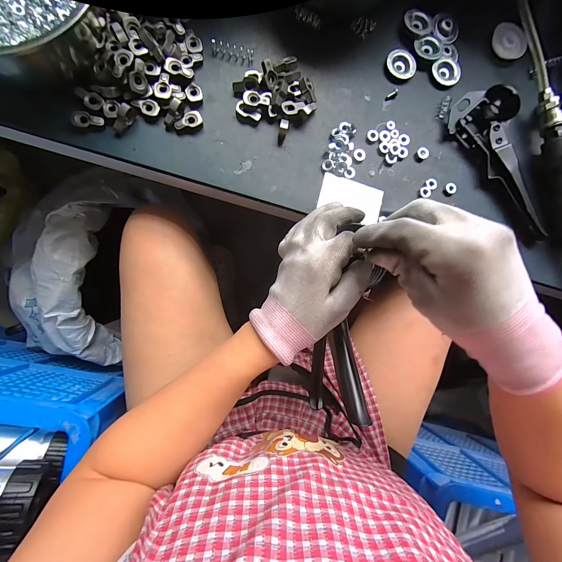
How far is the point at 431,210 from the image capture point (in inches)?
7.07

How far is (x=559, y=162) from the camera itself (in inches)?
13.19

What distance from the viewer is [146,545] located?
0.545 ft

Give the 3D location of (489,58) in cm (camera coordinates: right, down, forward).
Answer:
(28.4, -30.4, 37.8)

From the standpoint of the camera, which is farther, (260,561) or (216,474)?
(216,474)

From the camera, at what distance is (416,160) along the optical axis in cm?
34.4

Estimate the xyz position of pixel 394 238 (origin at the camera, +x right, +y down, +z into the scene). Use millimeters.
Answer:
(75, -28, 182)

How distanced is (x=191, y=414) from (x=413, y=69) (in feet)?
1.541

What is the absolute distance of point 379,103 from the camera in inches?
13.59

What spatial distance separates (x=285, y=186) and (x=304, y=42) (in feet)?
0.597

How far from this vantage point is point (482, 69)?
0.377 metres

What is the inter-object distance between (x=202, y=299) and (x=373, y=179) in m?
0.270

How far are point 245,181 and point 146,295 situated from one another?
0.180 metres

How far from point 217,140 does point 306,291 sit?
0.672 feet

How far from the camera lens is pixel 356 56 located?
345 mm

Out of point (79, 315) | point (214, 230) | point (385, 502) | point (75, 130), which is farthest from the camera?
point (214, 230)

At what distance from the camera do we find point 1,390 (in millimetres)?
381

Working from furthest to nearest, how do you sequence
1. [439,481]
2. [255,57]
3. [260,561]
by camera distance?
[439,481] → [255,57] → [260,561]

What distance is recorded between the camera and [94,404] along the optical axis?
1.312 feet

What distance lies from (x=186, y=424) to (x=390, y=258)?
225 millimetres

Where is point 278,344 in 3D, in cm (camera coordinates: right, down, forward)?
(-0.2, 5.5, 23.6)

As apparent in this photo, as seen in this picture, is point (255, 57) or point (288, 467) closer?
point (288, 467)

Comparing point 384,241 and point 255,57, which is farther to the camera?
point 255,57
